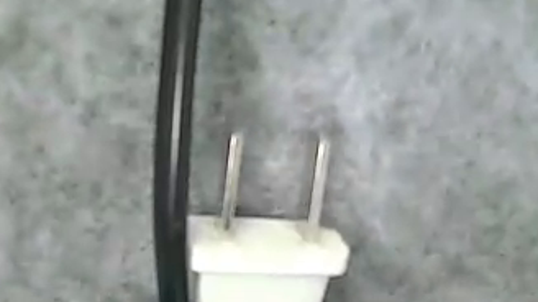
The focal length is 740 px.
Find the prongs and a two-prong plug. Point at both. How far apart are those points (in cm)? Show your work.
Prongs: at (319, 179), depth ≈ 11.0 cm
Two-prong plug: at (259, 284), depth ≈ 10.3 cm
Offset in the image plane ≈ 1.8 cm
Depth offset = 11.0 - 10.3 = 0.7 cm
Straight-line distance = √(offset in the image plane² + depth offset²) = √(1.8² + 0.7²) = 1.9 cm
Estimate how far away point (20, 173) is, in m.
0.108
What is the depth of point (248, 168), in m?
0.109
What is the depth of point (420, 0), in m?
0.101
